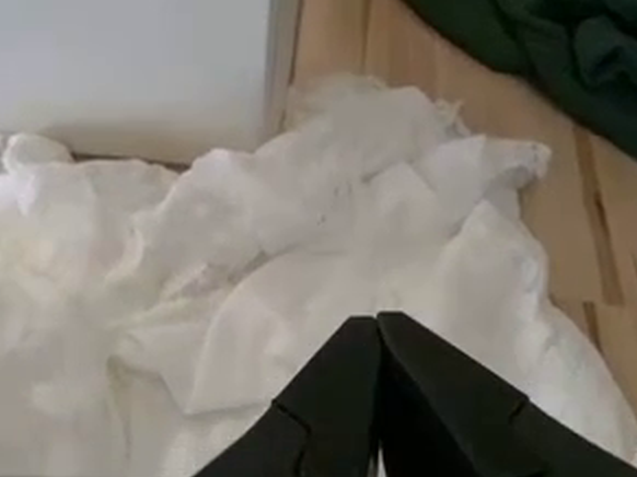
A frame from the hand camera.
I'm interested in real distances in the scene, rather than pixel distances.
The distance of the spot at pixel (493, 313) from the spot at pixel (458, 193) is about 6.8 centimeters.
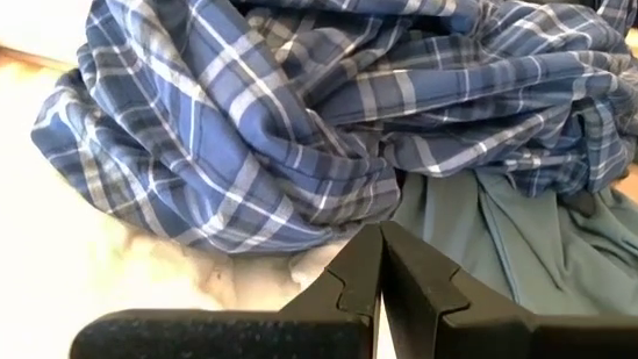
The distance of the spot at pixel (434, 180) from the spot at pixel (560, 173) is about 9.6 centimeters.
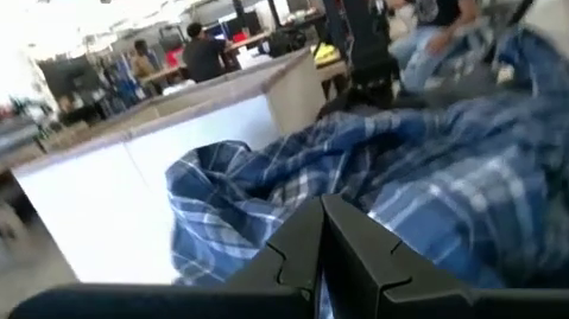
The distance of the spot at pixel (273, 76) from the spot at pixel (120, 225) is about 21.3 centimeters.
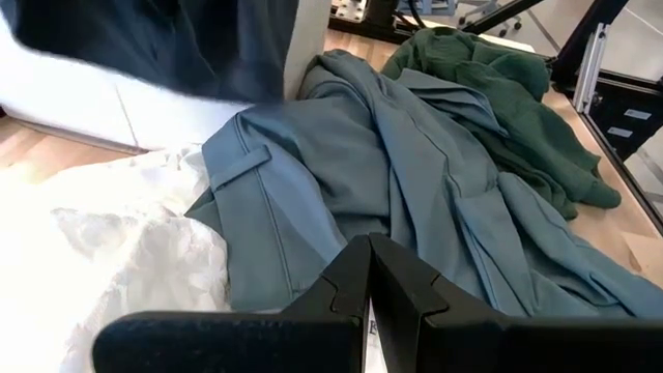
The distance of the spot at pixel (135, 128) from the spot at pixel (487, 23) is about 60.1 centimeters.
